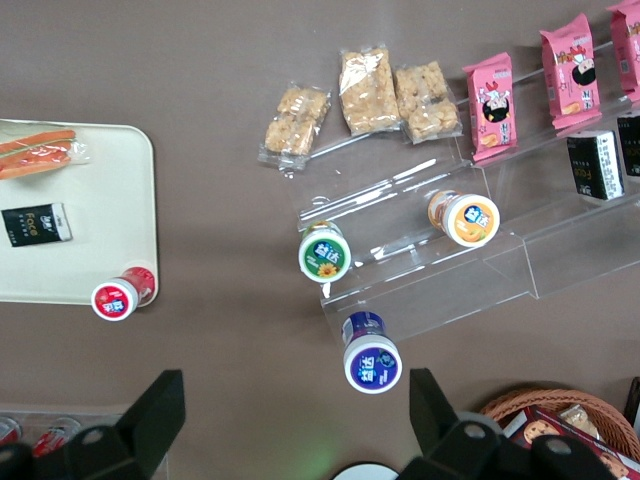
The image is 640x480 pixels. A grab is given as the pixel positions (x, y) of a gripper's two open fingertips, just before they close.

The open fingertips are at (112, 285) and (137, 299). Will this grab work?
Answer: No

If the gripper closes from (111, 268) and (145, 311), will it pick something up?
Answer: Yes

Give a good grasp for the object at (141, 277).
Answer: [[106, 271], [141, 314]]

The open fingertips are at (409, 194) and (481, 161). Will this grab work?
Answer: No

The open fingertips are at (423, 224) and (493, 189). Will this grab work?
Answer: Yes

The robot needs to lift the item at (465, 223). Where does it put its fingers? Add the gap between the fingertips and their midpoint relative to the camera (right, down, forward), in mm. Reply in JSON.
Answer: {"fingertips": [[449, 248], [477, 185]], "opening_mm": 76, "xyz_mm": [155, -26, 430]}

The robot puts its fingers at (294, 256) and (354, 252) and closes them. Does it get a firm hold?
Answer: Yes

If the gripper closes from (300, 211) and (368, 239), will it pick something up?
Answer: No

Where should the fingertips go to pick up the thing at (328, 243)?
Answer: [[291, 253], [357, 249]]

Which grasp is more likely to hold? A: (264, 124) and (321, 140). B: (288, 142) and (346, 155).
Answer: A

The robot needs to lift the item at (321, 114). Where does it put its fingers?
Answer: [[268, 114], [323, 138]]

